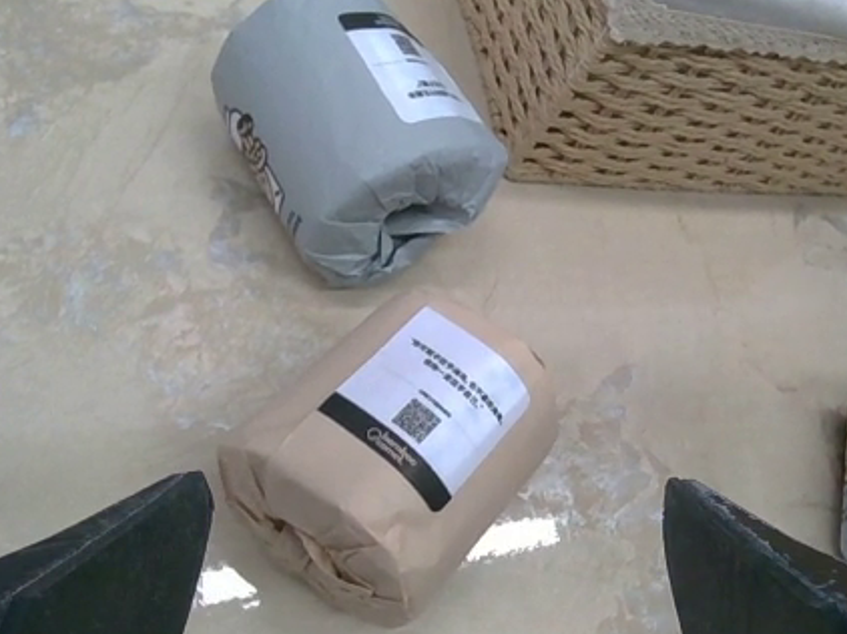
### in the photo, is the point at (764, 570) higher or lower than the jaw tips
lower

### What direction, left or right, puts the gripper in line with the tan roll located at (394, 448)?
left

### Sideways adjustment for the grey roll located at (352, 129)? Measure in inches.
left by 1.8 inches

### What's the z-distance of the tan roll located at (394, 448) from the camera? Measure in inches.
roughly 11.4 inches

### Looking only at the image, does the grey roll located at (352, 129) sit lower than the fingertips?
no

